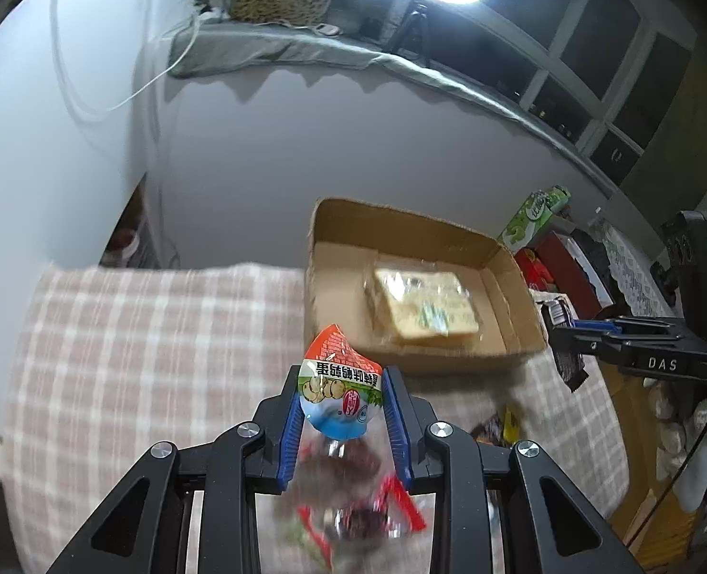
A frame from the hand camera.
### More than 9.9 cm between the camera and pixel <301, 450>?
yep

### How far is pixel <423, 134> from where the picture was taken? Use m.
0.624 m

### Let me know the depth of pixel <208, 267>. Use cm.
84.1 cm

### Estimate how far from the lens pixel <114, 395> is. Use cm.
17.2 cm

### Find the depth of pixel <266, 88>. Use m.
0.473 m

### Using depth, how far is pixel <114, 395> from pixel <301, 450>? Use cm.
16.6 cm

